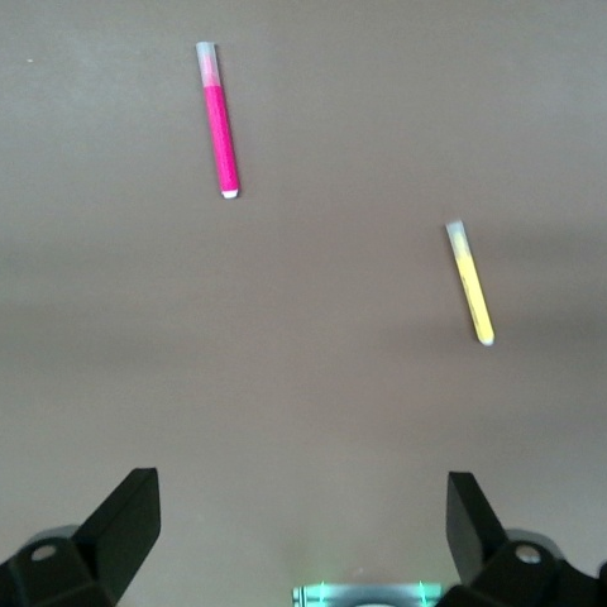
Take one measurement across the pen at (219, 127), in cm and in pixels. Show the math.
Actual size ≈ 13.4 cm
Endpoints: (205, 42), (231, 197)
Apparent size = √((231 - 205)² + (197 - 42)²) = 157 px
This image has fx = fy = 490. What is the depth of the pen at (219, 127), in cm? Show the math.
Distance = focal length · actual size / apparent size = 490 · 13.4 / 157 = 41.8 cm
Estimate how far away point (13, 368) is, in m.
0.532
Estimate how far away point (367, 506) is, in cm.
58.7
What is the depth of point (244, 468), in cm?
57.1
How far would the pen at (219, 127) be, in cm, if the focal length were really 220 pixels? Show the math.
Distance = focal length · actual size / apparent size = 220 · 13.4 / 157 = 18.8 cm
